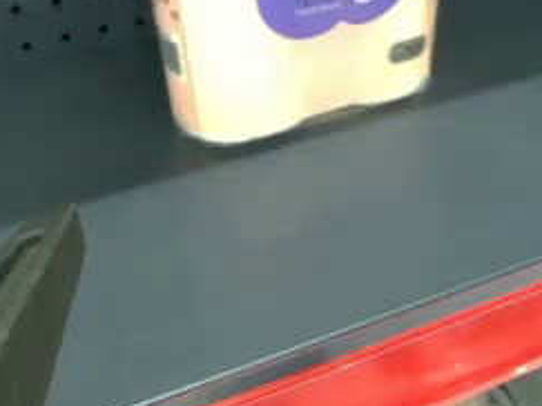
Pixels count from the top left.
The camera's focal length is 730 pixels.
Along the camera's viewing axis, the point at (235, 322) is 0.309 meters out.
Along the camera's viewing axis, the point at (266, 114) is 0.398 meters out.
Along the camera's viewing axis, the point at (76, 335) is 0.309 meters out.
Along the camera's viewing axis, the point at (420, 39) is 0.417 meters out.
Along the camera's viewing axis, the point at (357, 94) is 0.416 meters out.
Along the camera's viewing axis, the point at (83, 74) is 0.474 meters out.
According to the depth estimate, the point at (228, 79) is 0.382 meters from the camera.
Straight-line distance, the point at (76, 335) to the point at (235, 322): 0.067 meters.
